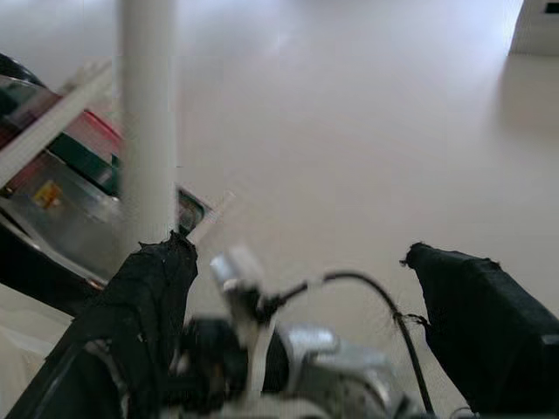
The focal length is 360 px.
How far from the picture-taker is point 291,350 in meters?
0.311

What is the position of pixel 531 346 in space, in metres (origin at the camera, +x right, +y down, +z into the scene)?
(0.045, 0.024, 0.064)

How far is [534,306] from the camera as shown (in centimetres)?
6.9

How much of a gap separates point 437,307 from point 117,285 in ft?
0.254

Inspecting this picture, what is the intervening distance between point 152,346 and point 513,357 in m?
0.069

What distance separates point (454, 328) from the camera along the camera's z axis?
85mm

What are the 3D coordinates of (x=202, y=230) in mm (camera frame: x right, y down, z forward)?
(-195, 46, 874)

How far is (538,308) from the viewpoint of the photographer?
6.9 cm

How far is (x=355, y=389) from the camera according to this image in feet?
0.992

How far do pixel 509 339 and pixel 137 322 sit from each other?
7.1 centimetres

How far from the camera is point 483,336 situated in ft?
0.245

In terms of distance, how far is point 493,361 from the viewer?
0.234 ft

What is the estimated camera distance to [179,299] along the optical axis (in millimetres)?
88

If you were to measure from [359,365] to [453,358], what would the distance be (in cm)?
24.8

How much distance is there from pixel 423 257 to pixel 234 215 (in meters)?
0.822

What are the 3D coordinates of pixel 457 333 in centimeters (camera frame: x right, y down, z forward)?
(4.1, 2.8, 8.3)

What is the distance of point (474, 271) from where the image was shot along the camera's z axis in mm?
81
